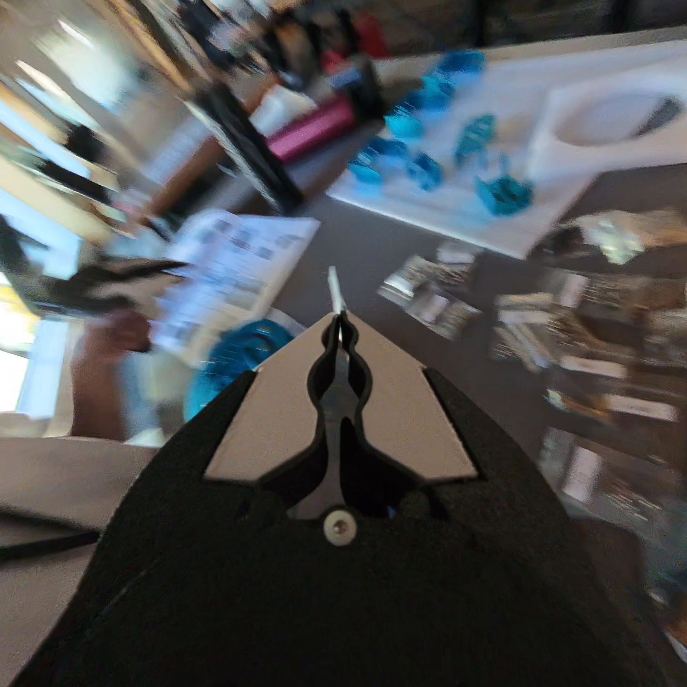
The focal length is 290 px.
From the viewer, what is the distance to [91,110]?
4.03 meters

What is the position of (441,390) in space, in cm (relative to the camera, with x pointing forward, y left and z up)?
(8.6, -2.9, -1.4)

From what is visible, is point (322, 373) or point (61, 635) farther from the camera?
point (322, 373)

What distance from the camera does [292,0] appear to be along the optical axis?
1.57 metres

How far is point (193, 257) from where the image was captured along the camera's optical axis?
567 millimetres

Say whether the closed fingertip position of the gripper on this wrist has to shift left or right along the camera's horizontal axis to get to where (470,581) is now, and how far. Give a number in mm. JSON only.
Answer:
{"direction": "right", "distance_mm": 21}

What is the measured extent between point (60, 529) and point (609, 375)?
466 millimetres

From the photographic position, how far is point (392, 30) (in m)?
2.60

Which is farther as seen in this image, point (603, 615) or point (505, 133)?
point (505, 133)

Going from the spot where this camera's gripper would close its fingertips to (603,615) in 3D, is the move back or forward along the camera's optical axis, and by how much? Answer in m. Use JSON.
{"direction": "back", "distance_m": 0.108}

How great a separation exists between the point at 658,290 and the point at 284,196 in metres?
0.46

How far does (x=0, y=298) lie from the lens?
7.815 ft

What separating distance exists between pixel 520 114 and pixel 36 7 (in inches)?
251.92

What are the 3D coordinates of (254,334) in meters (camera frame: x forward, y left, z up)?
(0.275, 0.085, 0.009)

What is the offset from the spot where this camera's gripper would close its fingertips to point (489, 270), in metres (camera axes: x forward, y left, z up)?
(0.121, -0.139, 0.054)

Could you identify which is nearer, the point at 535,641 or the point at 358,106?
the point at 535,641

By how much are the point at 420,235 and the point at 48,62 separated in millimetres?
6261

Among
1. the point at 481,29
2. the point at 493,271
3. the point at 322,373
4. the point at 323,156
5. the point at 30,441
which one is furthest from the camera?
the point at 481,29

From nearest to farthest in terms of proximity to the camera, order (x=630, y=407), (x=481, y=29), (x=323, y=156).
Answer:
(x=630, y=407), (x=323, y=156), (x=481, y=29)

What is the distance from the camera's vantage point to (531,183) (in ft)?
0.86

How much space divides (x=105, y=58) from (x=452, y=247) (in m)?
6.25

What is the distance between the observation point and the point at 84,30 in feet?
12.35

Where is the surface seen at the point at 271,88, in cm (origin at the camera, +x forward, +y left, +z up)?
(97.6, 24.3, 86.4)

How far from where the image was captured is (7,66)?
356.7cm

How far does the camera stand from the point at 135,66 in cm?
407.3

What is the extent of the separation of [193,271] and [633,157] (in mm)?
619

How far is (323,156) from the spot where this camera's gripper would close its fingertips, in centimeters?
50.2
